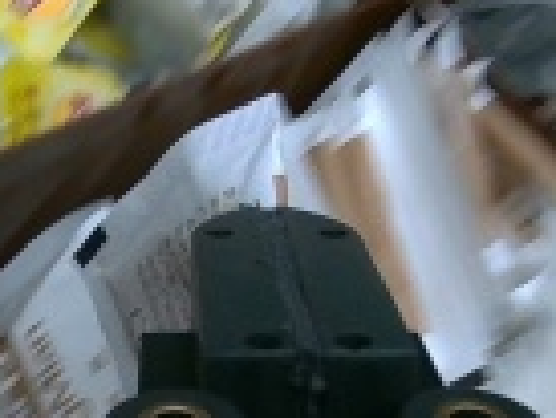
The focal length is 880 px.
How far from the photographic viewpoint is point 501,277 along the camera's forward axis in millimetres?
154

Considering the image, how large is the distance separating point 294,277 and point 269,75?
8.1 cm

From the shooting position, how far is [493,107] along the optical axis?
0.578ft

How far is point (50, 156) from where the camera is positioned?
0.521 feet

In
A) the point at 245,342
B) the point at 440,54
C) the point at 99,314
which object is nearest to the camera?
the point at 245,342

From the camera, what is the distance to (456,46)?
184mm

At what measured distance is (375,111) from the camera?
0.579 ft

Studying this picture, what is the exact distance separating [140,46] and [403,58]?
5.7cm

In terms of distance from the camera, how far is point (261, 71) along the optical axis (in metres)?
0.178

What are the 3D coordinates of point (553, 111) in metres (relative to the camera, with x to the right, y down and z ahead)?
(0.052, -0.018, 0.176)

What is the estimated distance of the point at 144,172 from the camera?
0.576 ft

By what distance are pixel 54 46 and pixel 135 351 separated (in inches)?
2.83

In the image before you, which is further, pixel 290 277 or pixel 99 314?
pixel 99 314

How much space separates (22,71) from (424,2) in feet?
0.271

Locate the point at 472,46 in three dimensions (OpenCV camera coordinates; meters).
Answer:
(0.039, -0.032, 0.186)

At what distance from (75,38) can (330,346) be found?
12.6 cm

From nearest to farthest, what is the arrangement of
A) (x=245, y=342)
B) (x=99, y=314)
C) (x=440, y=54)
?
(x=245, y=342) < (x=99, y=314) < (x=440, y=54)

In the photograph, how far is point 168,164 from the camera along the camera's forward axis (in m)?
0.171

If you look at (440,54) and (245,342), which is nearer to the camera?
(245,342)

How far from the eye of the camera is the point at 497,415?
3.16 inches

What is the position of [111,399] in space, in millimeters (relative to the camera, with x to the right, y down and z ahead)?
(-29, 33, 146)

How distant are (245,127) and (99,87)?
0.114 feet
